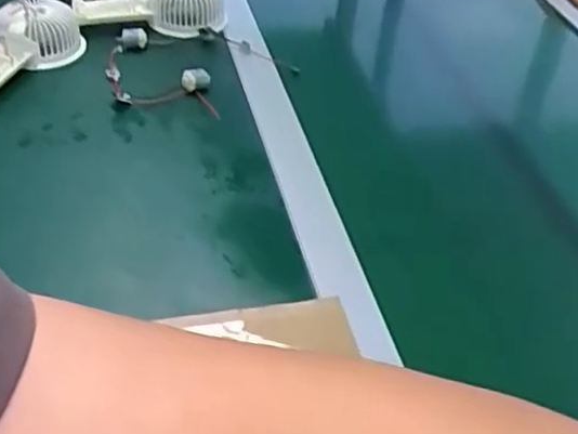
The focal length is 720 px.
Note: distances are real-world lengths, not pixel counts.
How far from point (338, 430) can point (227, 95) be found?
0.499 m

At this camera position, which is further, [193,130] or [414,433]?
[193,130]

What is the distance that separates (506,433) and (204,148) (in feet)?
1.447

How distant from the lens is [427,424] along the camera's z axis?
267 millimetres

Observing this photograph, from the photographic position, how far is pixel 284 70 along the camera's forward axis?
0.795 m

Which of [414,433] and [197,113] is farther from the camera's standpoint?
[197,113]

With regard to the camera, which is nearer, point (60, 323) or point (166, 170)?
point (60, 323)

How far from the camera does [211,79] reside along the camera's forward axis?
0.723m

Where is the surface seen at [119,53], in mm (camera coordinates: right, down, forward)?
(-179, -172, 771)

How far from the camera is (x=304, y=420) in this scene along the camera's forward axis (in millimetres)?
253

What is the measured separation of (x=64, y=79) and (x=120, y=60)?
64mm

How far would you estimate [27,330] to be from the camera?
23.4 cm

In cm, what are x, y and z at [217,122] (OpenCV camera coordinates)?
(-6.7, -8.8, 68.0)

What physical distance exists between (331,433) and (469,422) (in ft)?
0.186

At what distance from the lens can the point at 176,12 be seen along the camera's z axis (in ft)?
2.695

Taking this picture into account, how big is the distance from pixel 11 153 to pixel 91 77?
13.8 centimetres

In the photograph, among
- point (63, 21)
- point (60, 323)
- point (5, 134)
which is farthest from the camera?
point (63, 21)

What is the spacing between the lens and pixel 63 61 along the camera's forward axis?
2.465 feet

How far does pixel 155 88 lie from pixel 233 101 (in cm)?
8.8

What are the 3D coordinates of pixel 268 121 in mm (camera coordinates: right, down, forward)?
(-19, -93, 708)

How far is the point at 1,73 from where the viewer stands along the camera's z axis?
691mm

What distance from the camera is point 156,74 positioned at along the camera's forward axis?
2.419 feet

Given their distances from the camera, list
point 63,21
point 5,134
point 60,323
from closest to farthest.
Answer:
point 60,323, point 5,134, point 63,21
